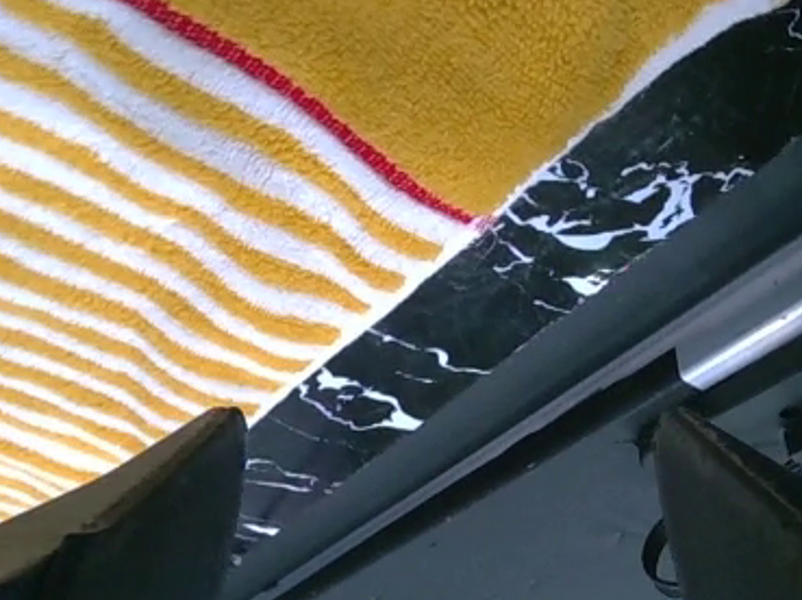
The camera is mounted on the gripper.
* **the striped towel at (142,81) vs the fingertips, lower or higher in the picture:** higher
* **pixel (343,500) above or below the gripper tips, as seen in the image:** below
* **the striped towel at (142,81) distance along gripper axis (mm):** 62
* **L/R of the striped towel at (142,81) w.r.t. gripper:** left
